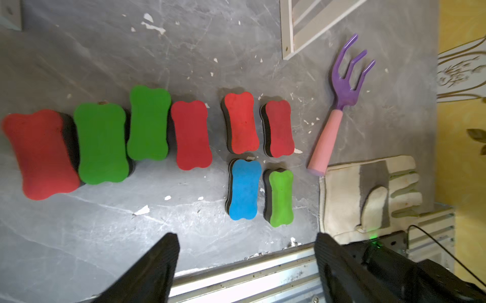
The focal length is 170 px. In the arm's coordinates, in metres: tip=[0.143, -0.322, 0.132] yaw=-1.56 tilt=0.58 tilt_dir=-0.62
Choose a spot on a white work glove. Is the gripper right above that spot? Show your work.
White work glove: pixel (368, 194)
Where the gripper would land: (207, 188)
Offset right in the image ≈ 0.292 m
Offset up in the image ≈ -0.034 m
Image right, in the arm's axes = (cos(yaw), sin(yaw)) = (cos(-1.56), sin(-1.56)) = (0.011, -1.000)
Image up, in the arm's axes = (-sin(yaw), cos(yaw)) = (1.000, 0.011)
Move = offset right · image right + offset up · image up = 0.292 · (0.011, -1.000) + (-0.034) · (1.000, 0.011) = (-0.031, -0.292) m
Goal = tip + move = (0.143, -0.322) + (-0.031, -0.292) = (0.112, -0.614) m
Length of the move = √((-0.031)² + (-0.292)²) = 0.294 m
Lined up (within 0.02 m)? 0.294 ≥ 0.02, so no
